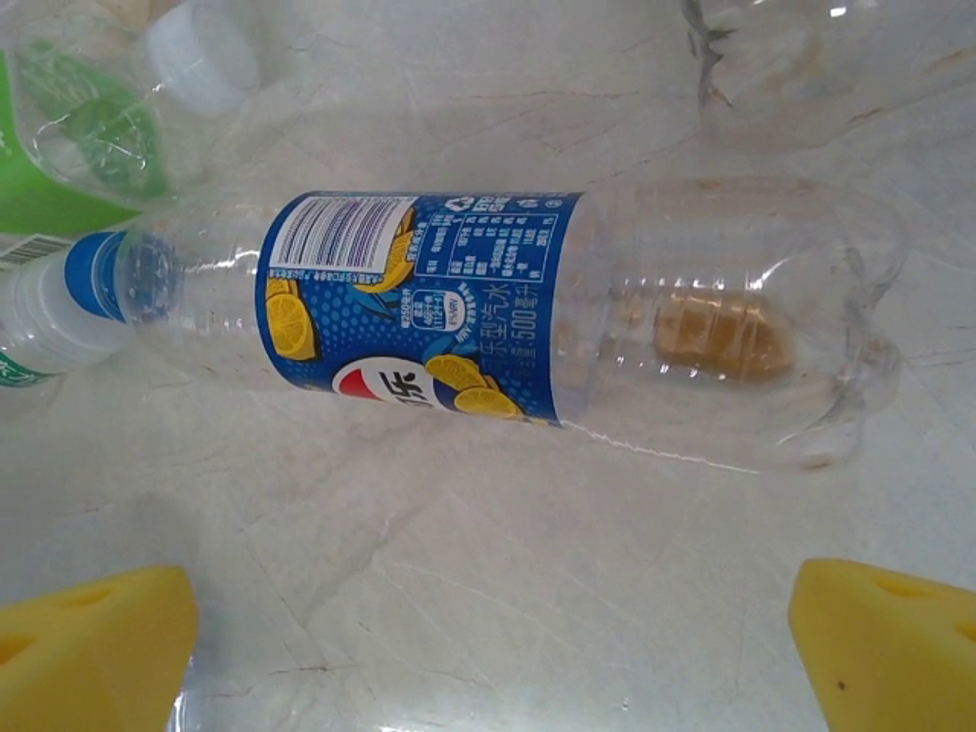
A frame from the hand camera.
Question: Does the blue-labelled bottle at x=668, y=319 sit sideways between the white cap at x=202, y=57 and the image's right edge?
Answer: Yes.

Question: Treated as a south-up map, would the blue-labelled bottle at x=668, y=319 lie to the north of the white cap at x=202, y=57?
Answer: Yes.

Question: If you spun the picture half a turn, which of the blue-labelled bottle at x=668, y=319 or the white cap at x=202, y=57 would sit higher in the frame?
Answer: The blue-labelled bottle.

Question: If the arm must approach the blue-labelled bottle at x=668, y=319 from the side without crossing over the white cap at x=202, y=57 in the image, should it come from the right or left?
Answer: Right.

